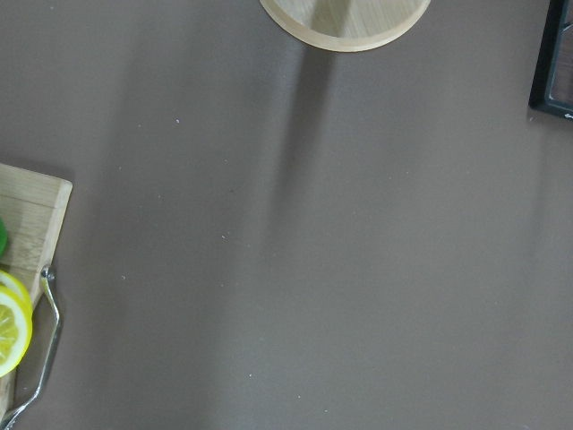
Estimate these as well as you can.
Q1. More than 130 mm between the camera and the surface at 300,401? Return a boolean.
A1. True

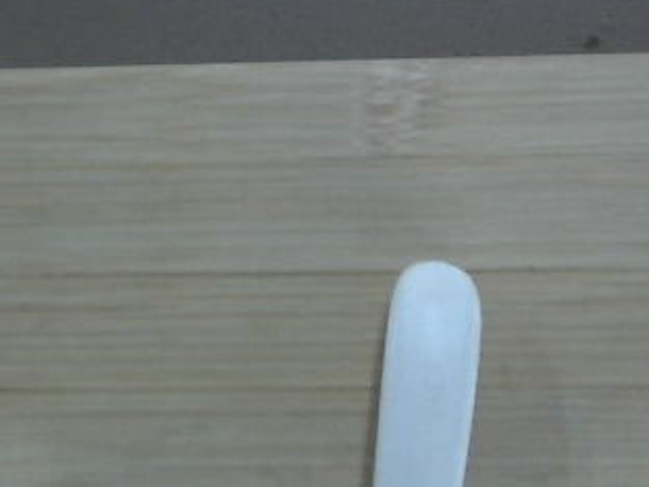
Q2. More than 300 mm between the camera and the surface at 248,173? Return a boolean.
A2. False

